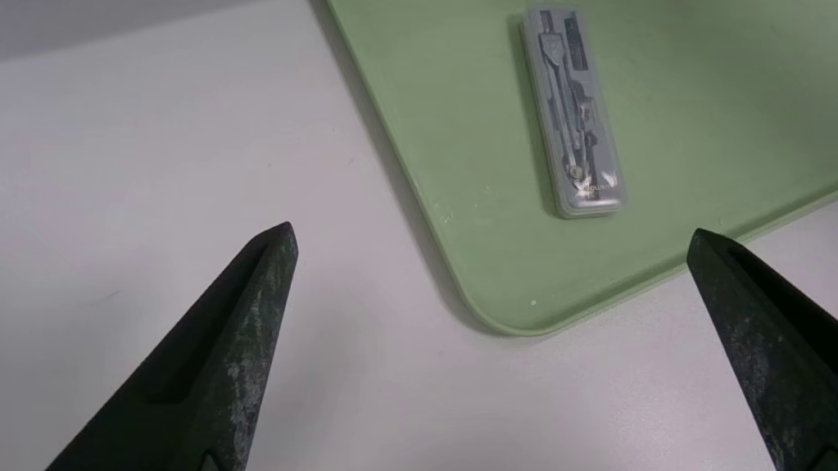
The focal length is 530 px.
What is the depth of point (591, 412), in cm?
25.5
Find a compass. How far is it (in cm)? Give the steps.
Position in the image: (573, 112)
Endpoints: (538, 115), (603, 101)
Span in the image = sqrt((603 - 538)**2 + (115 - 101)**2) = 66 px
Physical span ~ 3.7 cm
Distance from the camera = focal length * physical span / span in the image = 530 * 3.7 / 66 = 29.7 cm
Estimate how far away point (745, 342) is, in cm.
10.0
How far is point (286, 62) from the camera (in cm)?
27.4
